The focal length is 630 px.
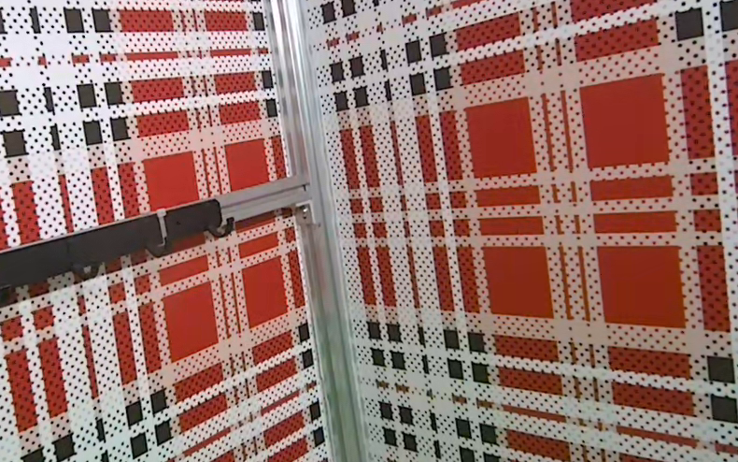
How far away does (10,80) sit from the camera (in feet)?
1.691

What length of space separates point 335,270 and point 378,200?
0.376 feet

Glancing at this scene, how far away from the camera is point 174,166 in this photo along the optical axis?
26.10 inches

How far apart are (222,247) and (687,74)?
476 mm

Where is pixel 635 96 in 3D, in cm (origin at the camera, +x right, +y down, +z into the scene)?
(22.7, -11.2, 60.2)

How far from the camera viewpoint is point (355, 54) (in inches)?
29.77

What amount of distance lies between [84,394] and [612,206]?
53.1cm

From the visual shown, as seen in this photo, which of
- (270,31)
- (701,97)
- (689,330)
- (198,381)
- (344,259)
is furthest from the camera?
(344,259)

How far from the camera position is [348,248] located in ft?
2.697

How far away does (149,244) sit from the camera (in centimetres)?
59.5

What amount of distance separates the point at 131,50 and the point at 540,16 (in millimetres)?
405

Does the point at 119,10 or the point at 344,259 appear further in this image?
the point at 344,259

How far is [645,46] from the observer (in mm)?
590

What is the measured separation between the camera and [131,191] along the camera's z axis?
24.39 inches

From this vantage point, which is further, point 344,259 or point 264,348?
point 344,259

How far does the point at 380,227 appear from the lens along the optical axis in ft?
2.581

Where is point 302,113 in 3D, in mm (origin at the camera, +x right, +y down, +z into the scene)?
(-89, -140, 791)

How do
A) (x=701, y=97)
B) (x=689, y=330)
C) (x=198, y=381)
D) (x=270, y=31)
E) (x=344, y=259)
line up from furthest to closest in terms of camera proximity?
(x=344, y=259)
(x=270, y=31)
(x=198, y=381)
(x=689, y=330)
(x=701, y=97)

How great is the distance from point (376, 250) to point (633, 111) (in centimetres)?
31.9

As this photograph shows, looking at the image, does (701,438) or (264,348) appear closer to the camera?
(701,438)

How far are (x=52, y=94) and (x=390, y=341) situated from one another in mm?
484

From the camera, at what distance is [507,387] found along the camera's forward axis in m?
0.736

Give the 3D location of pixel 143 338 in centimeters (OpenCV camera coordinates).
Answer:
(-24.1, 10.6, 64.0)
